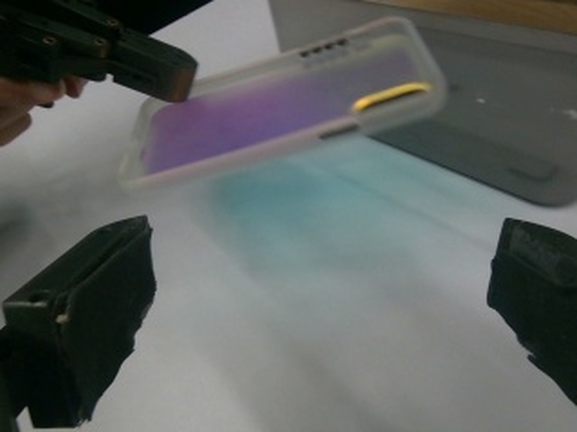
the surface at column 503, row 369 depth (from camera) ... 17.5 centimeters
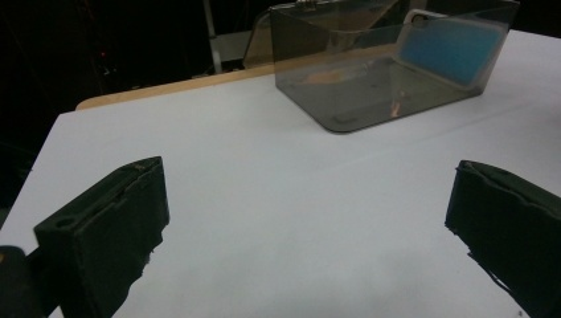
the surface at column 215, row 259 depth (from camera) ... 18.3 centimeters
